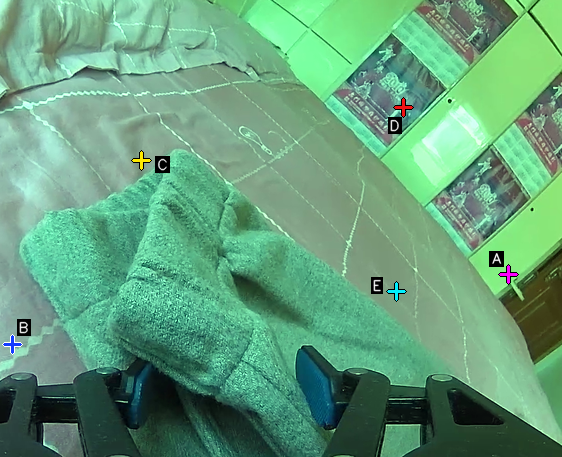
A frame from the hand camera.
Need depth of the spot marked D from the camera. 183.8 cm
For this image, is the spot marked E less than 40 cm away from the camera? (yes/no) no
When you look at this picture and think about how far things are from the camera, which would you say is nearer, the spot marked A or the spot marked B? the spot marked B
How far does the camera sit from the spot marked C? 28.9 cm
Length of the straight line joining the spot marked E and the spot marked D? 156.3 cm
